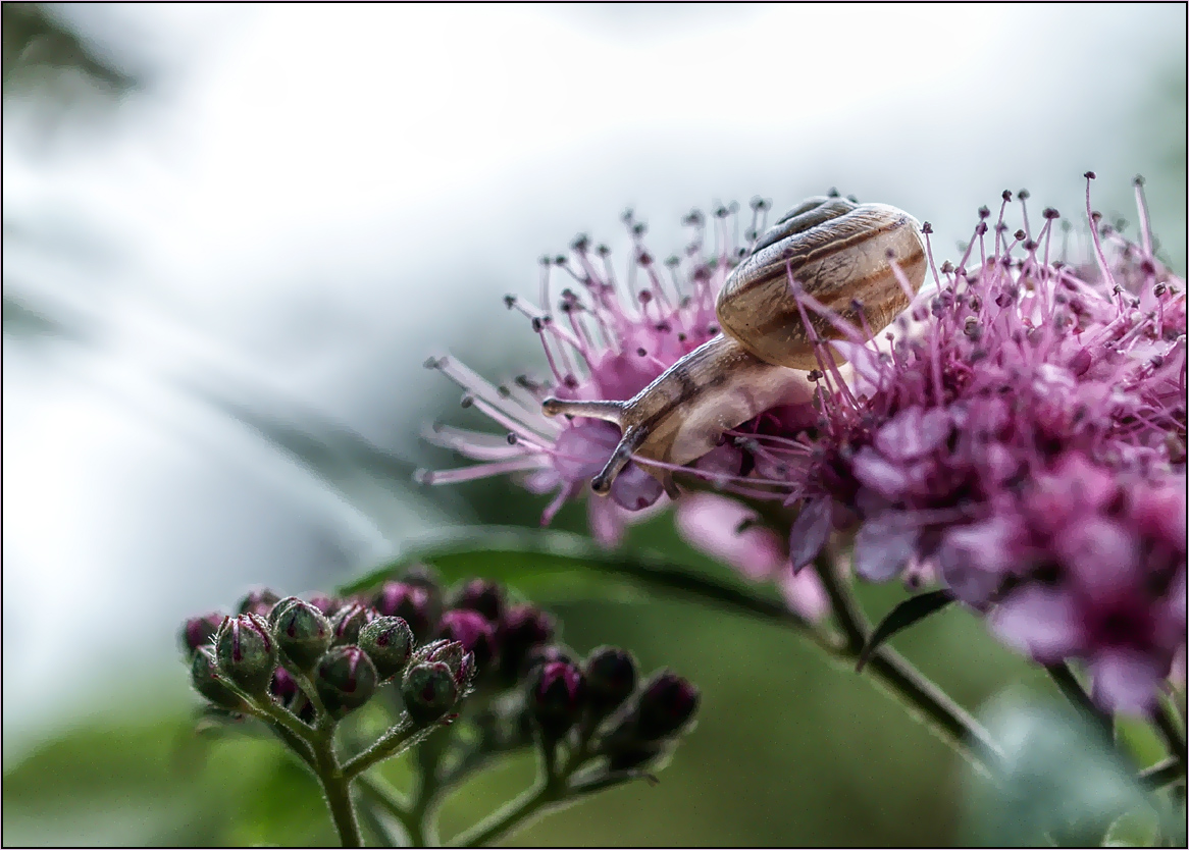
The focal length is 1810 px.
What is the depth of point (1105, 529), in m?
0.05
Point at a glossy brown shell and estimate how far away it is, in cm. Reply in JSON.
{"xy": [821, 271], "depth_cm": 6.5}
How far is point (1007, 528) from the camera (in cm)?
5.4
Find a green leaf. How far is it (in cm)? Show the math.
Position in the image: (568, 570)
Opposite edges: (344, 587), (793, 616)
Apparent span = √((793 - 344)² + (616 - 587)²) = 450 px
Real span ≈ 1.9 cm
Depth = focal length × real span / apparent span = 1810 × 1.9 / 450 = 7.6 cm
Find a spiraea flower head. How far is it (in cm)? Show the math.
Position in the image: (912, 435)
Opposite edges: (436, 364), (1180, 471)
Apparent span = √((1180 - 436)² + (471 - 364)²) = 752 px
Real span ≈ 2.6 cm
Depth = focal length × real span / apparent span = 1810 × 2.6 / 752 = 6.3 cm
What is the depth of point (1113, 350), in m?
0.06
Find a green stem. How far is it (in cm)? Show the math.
Position in the image: (907, 676)
Opposite edges: (816, 562), (989, 765)
Apparent span = √((989 - 816)² + (765 - 562)²) = 267 px
Real span ≈ 1.0 cm
Depth = focal length × real span / apparent span = 1810 × 1.0 / 267 = 6.8 cm
